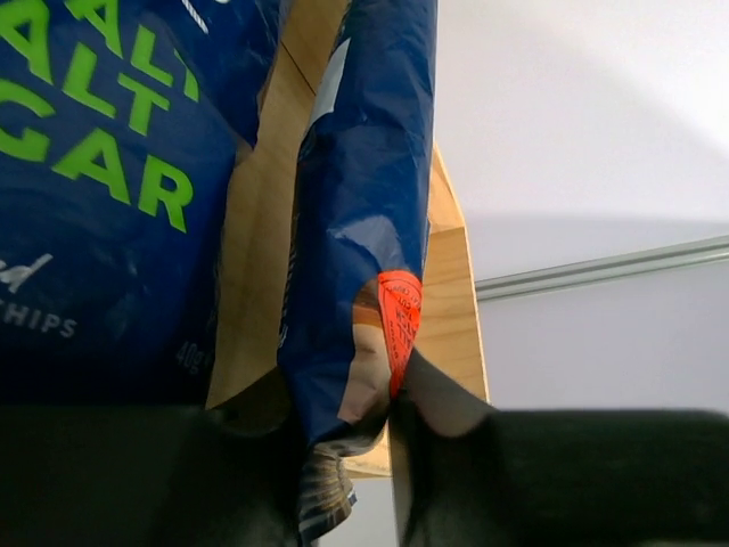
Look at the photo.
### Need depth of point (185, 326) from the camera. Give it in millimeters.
90 mm

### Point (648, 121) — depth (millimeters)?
446 mm

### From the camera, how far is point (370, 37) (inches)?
4.5 in

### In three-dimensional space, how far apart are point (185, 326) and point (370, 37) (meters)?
0.084 m

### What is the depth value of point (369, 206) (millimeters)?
96 mm

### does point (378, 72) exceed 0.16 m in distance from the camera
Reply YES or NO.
NO

